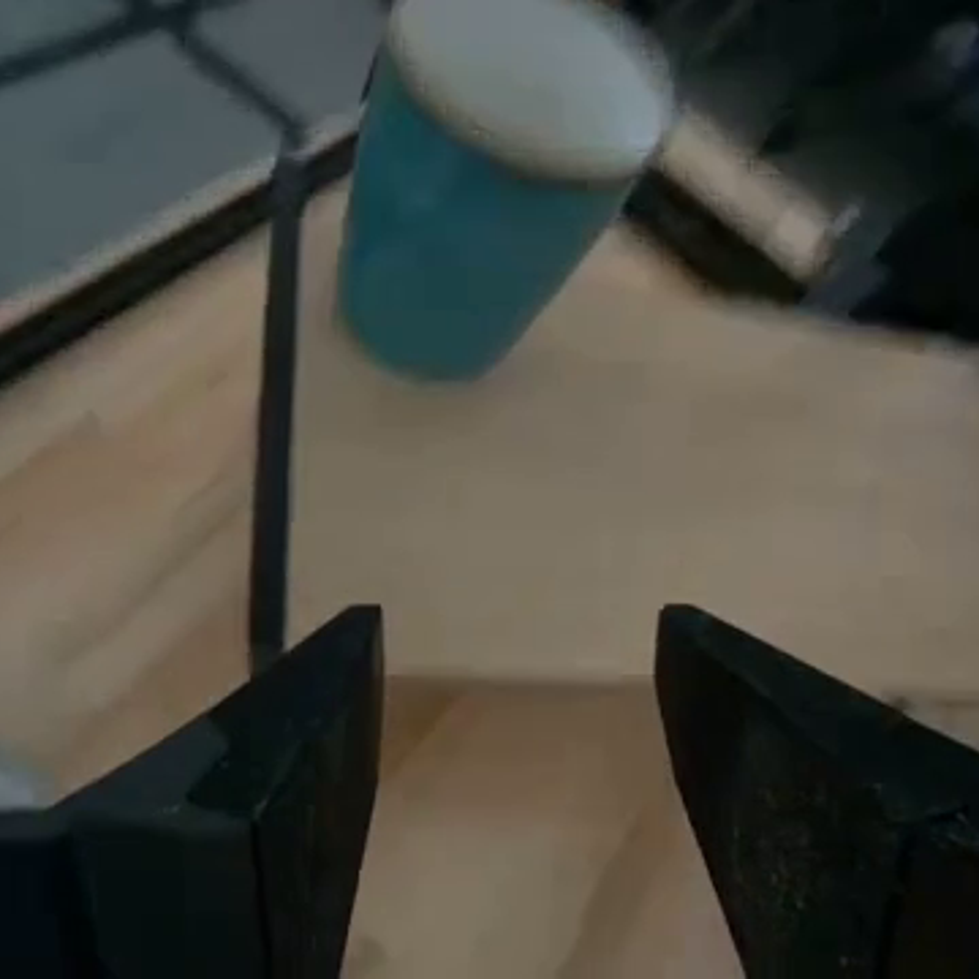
Does the direction the gripper faces take it within 3.1 cm of the teal mug? Answer yes or no.
no
how far ahead along the gripper direction is the teal mug
Give it in centimeters. Reply in plain English.
17.6 cm more.
